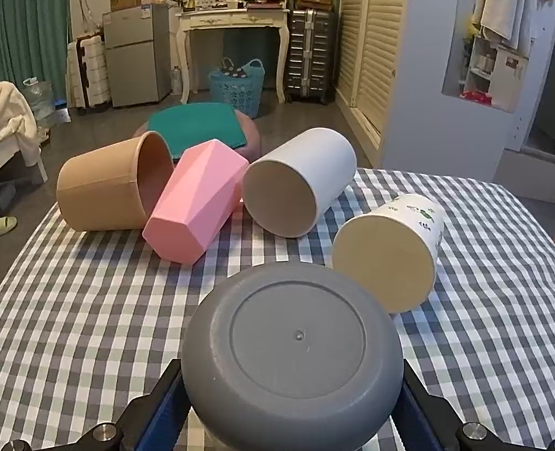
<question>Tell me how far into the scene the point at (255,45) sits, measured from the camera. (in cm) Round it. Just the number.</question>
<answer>229</answer>
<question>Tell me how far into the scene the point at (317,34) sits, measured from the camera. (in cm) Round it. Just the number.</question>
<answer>203</answer>
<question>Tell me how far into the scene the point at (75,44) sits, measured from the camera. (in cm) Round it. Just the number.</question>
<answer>198</answer>
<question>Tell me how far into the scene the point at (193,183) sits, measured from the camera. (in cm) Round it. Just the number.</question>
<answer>25</answer>
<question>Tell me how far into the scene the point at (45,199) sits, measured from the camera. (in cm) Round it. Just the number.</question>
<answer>131</answer>
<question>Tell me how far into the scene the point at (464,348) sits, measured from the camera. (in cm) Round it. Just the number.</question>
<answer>19</answer>
